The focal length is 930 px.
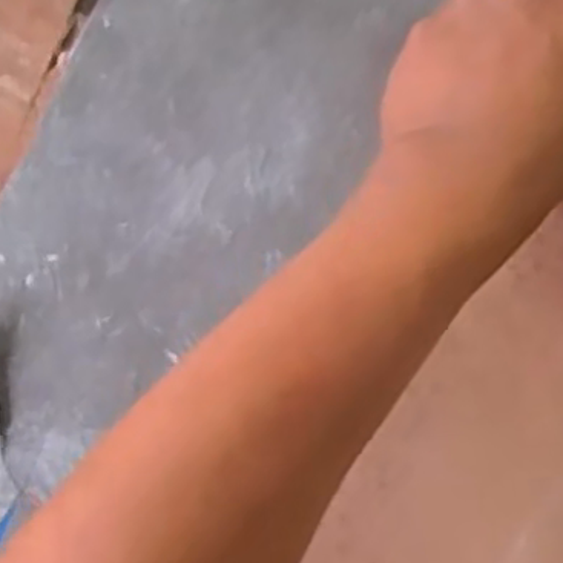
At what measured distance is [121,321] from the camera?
49.0 cm

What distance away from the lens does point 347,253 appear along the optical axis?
12.74 inches

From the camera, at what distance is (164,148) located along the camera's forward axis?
47.4 centimetres

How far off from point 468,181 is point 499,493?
21.5 cm

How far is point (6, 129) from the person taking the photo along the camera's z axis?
0.472 metres

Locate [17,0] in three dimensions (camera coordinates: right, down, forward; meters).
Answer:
(-0.136, -0.145, 0.466)

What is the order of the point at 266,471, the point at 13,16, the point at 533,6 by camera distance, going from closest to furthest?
the point at 266,471 → the point at 533,6 → the point at 13,16

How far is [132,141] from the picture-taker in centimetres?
47.1

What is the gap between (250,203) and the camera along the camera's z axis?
486 mm

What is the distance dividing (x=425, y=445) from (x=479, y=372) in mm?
46

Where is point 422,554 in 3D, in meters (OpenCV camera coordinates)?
(0.072, 0.142, 0.497)

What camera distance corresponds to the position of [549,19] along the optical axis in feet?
1.208

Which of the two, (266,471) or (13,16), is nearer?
(266,471)

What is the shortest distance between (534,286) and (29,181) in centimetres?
26.0

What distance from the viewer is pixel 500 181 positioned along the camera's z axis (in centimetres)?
34.3

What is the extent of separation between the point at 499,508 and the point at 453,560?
3.7cm

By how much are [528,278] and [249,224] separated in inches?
5.57

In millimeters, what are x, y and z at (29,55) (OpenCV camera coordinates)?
(-130, -117, 470)

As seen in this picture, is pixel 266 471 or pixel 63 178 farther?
pixel 63 178

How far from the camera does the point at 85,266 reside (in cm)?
48.1

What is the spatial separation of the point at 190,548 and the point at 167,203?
244mm

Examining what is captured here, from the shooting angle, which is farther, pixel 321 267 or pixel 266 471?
pixel 321 267

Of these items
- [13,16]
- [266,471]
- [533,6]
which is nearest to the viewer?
[266,471]
